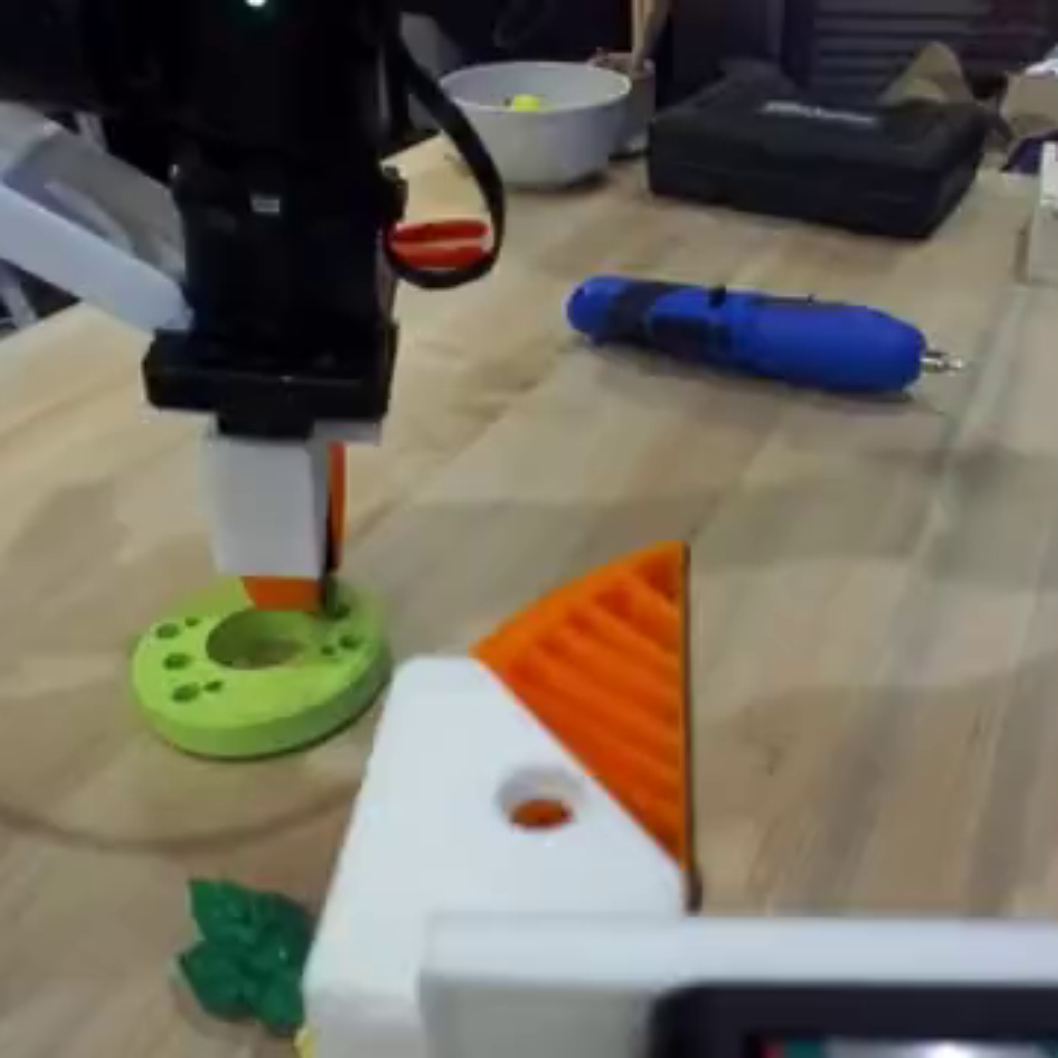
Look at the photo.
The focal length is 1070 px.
* **the white bowl or the blue screwdriver farther away:** The white bowl
* **the blue screwdriver measured width:** 0.043 metres
* **object length the blue screwdriver:** 0.230 metres
* **the blue screwdriver near x=839, y=348 → the white bowl near x=551, y=145 length:** 0.365 metres
